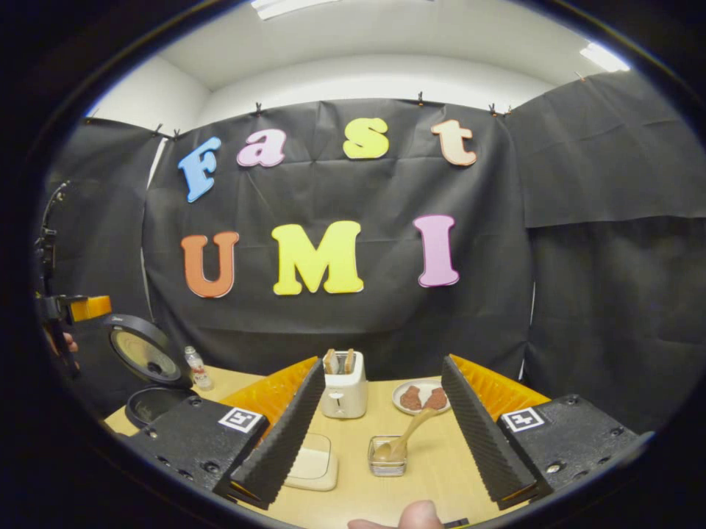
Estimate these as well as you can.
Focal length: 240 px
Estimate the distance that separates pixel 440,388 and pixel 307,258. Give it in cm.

73.2 centimeters

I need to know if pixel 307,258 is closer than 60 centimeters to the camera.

No

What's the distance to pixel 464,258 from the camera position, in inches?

Roughly 36.1 inches from the viewpoint.

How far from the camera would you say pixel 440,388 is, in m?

It's about 0.638 meters away.

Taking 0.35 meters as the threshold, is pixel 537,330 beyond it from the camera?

Yes

